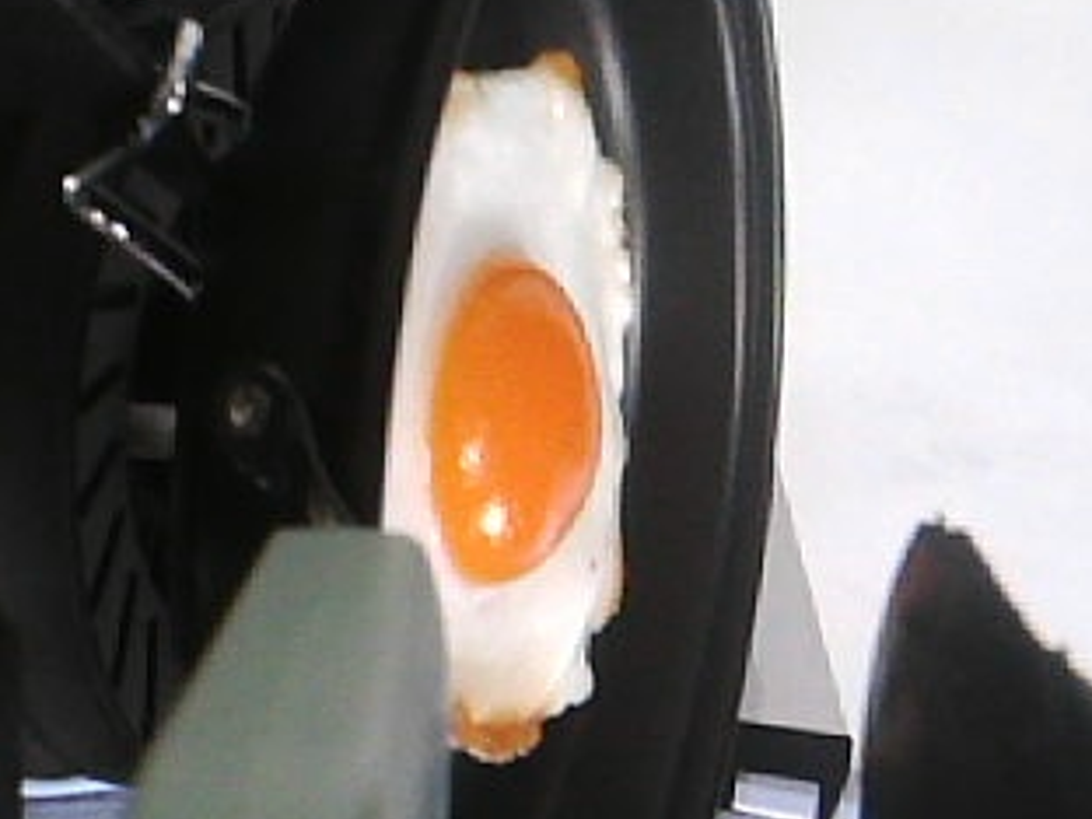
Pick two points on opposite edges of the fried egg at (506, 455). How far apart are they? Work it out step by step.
Real size ≈ 9.0 cm
Opposite edges: (491, 761), (526, 69)
Size in the image = √((526 - 491)² + (761 - 69)²) = 693 px
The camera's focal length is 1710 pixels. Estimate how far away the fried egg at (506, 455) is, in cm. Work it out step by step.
Distance from the camera = focal length × real size / size in the image = 1710 × 9.0 / 693 = 22.2 cm
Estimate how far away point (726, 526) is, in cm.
28.9
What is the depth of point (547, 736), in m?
0.262
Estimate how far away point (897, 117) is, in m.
0.588
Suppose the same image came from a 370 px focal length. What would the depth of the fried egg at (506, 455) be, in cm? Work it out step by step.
Distance from the camera = focal length × real size / size in the image = 370 × 9.0 / 693 = 4.8 cm
